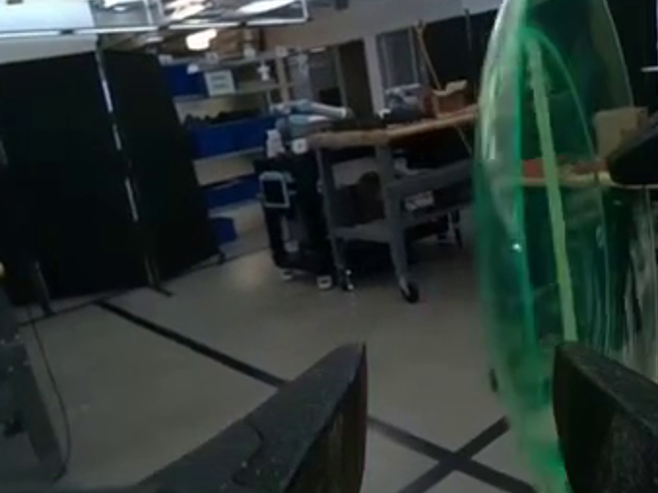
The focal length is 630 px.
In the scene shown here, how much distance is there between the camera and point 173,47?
6261 mm

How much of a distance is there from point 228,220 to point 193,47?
1795 mm

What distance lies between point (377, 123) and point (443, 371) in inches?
80.26

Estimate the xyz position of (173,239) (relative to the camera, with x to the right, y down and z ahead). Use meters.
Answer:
(-1.180, -0.049, 5.077)

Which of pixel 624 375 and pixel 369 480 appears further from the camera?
pixel 369 480

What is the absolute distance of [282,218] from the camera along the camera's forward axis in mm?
4853

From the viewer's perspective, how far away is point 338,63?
590.2 cm

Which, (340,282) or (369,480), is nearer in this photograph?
(369,480)

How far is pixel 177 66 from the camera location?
5.942 m

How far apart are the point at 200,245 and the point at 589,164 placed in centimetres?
510.3

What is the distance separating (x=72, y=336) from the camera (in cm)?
453.4

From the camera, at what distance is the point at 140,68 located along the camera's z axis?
493.5 cm

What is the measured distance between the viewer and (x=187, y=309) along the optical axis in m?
4.700

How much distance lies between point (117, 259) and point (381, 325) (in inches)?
87.42

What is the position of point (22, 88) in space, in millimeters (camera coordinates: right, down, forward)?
(-2015, -1049, 4501)

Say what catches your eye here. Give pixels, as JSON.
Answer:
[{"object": "green plate", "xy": [567, 299]}]

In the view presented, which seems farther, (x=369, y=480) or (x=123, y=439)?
(x=123, y=439)

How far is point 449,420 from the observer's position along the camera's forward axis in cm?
253.2
